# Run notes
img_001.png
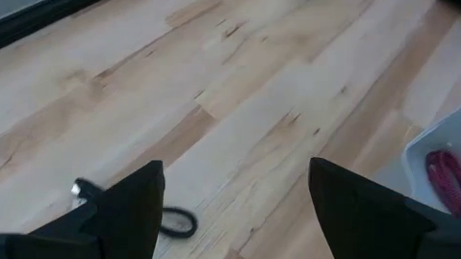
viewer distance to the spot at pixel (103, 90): 32 centimeters
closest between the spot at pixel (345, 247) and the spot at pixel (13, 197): The spot at pixel (345, 247)
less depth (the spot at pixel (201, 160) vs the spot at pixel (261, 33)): The spot at pixel (201, 160)
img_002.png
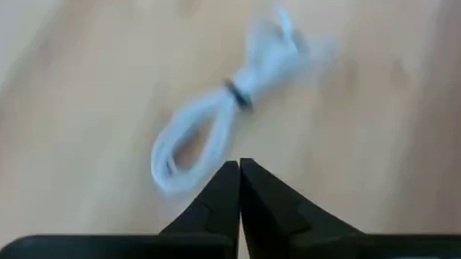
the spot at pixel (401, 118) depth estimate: 17 centimeters
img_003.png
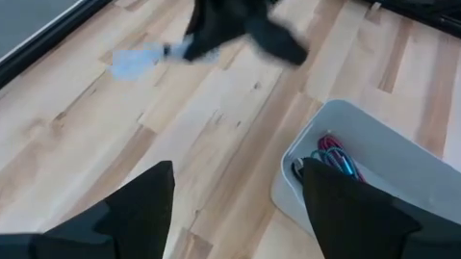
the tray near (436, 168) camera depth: 37 centimeters
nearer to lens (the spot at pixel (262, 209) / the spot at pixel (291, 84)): The spot at pixel (262, 209)
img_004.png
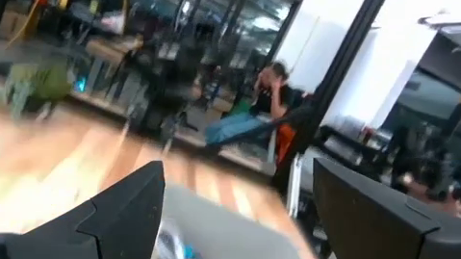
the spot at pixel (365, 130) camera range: 433 centimeters
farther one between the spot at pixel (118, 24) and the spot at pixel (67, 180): The spot at pixel (118, 24)
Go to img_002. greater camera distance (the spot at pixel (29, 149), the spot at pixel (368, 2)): The spot at pixel (368, 2)
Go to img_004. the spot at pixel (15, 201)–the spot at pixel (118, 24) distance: 378 centimeters
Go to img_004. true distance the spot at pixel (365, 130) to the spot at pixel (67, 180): 439 centimeters
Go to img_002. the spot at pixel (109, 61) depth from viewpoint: 18 centimeters
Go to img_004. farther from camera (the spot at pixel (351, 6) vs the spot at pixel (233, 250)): The spot at pixel (351, 6)
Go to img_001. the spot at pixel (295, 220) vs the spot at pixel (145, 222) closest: The spot at pixel (145, 222)
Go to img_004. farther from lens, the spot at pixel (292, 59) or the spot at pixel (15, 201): The spot at pixel (292, 59)
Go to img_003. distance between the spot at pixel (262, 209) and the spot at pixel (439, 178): 20 centimeters
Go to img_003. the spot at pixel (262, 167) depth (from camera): 41 centimeters
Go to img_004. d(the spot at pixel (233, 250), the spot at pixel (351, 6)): 471 centimeters
